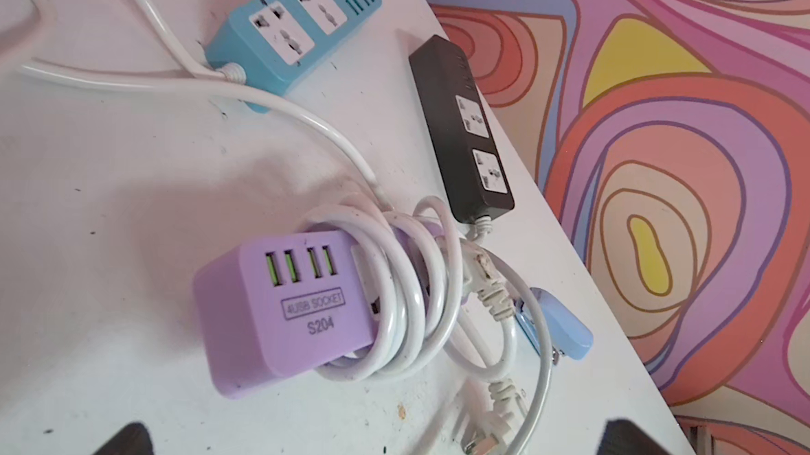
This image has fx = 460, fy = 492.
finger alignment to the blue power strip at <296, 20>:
left 0.050 metres; up 0.046 metres
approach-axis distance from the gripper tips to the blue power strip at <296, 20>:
0.244 metres
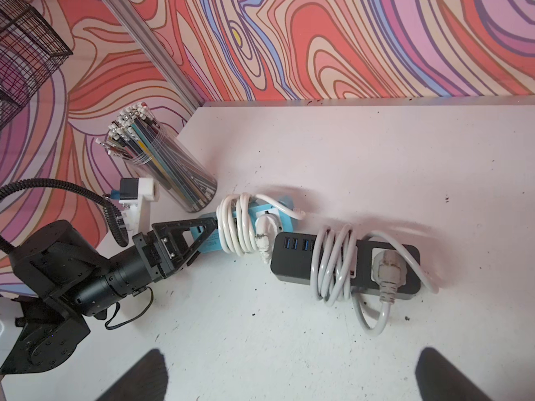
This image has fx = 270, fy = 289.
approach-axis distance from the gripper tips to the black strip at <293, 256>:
0.194 metres
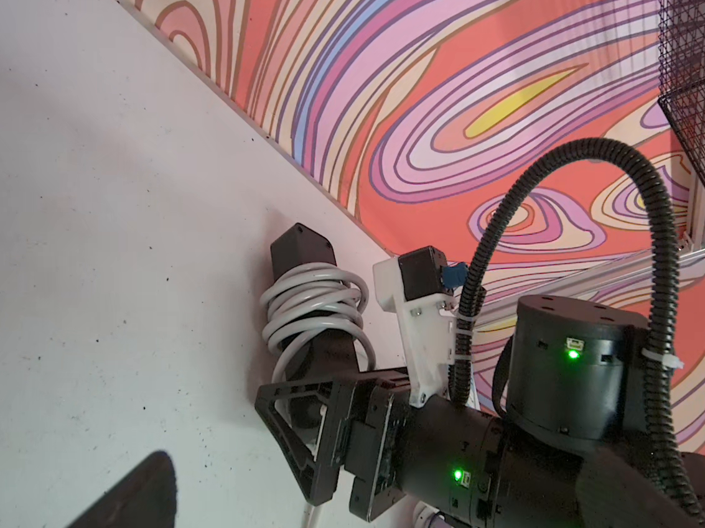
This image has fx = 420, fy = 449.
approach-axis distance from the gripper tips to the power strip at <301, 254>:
0.231 metres
